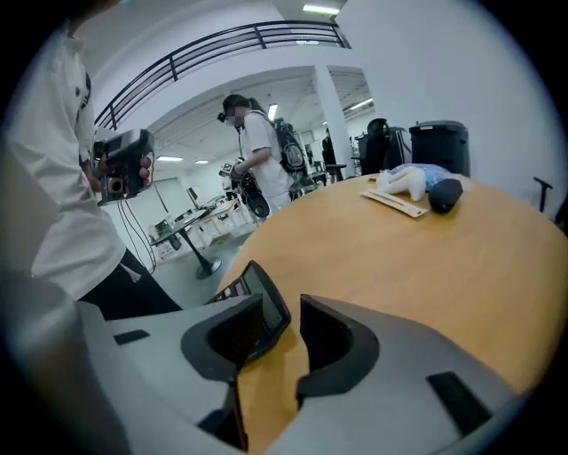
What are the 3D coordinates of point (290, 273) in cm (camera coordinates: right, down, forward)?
(1.3, 7.3, 21.7)

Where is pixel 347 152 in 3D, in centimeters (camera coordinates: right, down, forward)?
(102.7, -122.2, 184.1)

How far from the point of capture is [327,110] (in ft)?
5.25

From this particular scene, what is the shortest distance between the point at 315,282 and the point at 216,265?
186.5cm

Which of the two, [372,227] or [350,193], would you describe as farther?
[350,193]

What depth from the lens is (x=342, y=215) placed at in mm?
327

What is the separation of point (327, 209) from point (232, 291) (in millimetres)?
328

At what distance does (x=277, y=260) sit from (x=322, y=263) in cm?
8.8

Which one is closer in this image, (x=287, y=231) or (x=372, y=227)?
(x=372, y=227)

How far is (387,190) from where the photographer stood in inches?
12.80

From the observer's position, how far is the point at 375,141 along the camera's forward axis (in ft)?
3.07

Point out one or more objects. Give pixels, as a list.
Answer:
- calculator (266, 307)

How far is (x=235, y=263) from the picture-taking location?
0.29 m

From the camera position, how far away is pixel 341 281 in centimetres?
17.1

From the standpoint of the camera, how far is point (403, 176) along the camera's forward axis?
0.906ft

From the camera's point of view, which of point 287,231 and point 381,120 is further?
point 381,120

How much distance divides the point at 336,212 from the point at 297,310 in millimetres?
275

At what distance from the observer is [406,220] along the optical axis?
0.728ft
